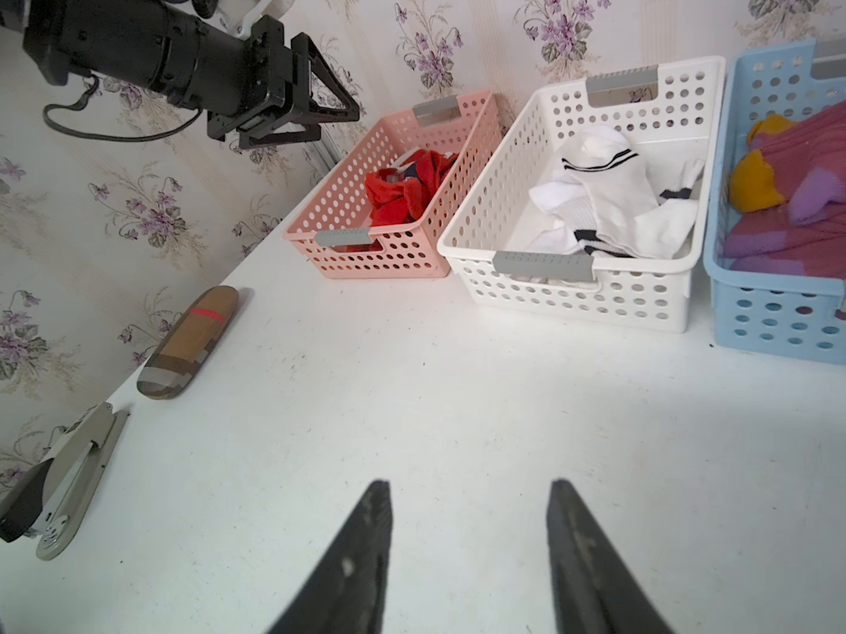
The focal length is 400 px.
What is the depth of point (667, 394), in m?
0.290
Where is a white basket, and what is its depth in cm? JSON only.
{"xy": [567, 294], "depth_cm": 33.1}
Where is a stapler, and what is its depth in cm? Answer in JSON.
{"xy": [59, 489], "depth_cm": 41.1}
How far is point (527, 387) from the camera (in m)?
0.332
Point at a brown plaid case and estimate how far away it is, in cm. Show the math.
Pixel: (188, 342)
Edge pixels: (172, 330), (209, 355)
Span in pixels = sqrt((209 - 172)^2 + (355 - 330)^2) = 45 px
Actual span ≈ 5.6 cm
Distance = focal length * actual span / span in pixels = 400 * 5.6 / 45 = 49.8 cm
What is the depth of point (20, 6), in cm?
21.2
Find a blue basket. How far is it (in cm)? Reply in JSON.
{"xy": [785, 333], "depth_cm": 25.8}
